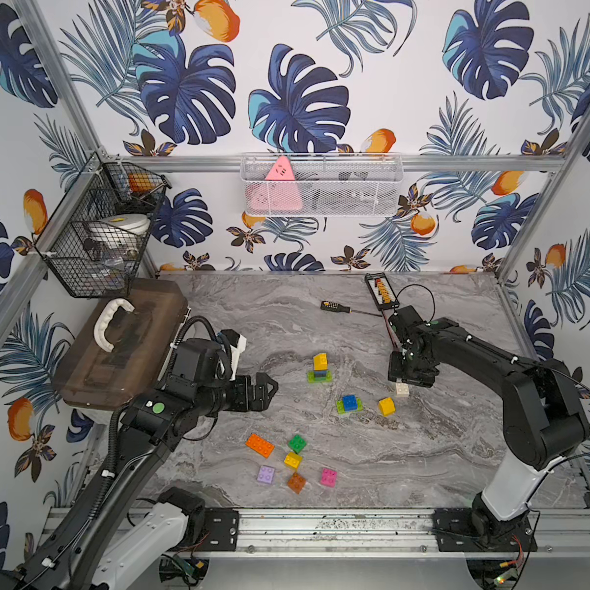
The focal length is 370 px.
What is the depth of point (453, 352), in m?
0.633
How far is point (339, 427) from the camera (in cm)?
90.5
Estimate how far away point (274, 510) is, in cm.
79.3
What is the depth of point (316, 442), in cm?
88.1
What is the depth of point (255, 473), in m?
0.831
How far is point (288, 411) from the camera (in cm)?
93.1
